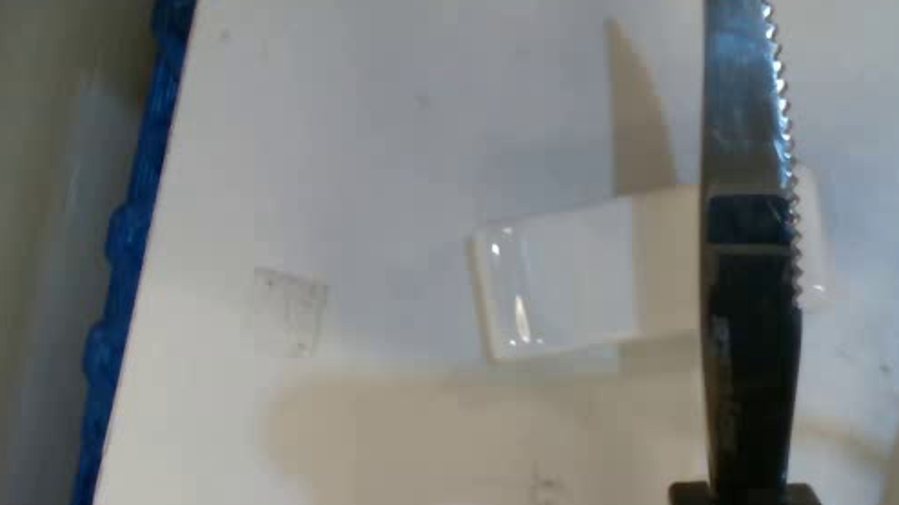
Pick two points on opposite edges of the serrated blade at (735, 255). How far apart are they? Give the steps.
Physical span ≈ 1.3 cm
Opposite edges: (702, 256), (795, 255)
Apparent span = sqrt((795 - 702)^2 + (256 - 255)^2) = 93 px
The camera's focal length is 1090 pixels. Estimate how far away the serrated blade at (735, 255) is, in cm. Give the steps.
Depth = focal length * physical span / apparent span = 1090 * 1.3 / 93 = 15.2 cm
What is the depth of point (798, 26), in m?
0.245
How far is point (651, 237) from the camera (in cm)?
23.5
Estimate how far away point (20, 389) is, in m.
0.550
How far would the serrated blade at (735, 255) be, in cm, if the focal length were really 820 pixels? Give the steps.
Depth = focal length * physical span / apparent span = 820 * 1.3 / 93 = 11.5 cm
